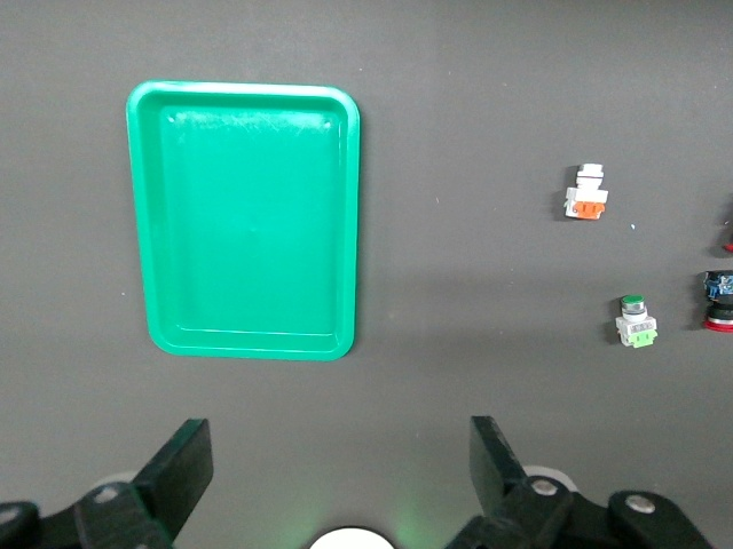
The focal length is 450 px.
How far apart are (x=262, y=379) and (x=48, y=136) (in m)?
0.400

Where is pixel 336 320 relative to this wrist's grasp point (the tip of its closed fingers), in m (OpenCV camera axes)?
(-0.034, -0.008, 0.420)

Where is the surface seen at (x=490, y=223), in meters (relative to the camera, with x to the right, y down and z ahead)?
(0.151, -0.070, 0.554)

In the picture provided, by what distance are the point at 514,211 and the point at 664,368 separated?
31.2 cm

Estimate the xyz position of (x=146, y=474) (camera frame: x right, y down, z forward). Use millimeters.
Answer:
(-59, 52, 116)

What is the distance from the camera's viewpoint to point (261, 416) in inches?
24.76

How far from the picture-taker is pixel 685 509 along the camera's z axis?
664 millimetres

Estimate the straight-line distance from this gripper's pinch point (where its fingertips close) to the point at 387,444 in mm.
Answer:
508

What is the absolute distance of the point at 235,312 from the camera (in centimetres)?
58.6

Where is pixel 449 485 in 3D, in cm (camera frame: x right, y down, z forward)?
(11.8, 30.7, 65.6)

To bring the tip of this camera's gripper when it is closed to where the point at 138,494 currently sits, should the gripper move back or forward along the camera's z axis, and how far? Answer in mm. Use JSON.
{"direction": "back", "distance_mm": 55}

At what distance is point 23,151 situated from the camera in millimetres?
534

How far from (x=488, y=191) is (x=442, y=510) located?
0.477m

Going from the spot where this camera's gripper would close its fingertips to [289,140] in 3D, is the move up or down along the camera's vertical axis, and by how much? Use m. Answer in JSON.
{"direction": "up", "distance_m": 0.228}

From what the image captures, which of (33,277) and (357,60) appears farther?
(33,277)

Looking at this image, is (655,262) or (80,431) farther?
(80,431)

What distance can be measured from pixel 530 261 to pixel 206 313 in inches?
16.85

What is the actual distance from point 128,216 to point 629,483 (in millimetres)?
793

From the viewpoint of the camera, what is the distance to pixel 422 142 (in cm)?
52.8

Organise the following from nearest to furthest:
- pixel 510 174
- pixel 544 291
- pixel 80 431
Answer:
pixel 510 174 → pixel 544 291 → pixel 80 431

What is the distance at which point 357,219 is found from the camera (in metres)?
0.525

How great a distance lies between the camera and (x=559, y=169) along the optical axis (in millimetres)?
536

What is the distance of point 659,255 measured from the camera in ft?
1.846

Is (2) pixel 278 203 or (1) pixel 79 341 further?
(1) pixel 79 341

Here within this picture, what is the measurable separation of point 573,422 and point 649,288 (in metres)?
0.213

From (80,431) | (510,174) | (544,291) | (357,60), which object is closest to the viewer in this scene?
(357,60)

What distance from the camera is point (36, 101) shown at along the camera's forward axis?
519 millimetres
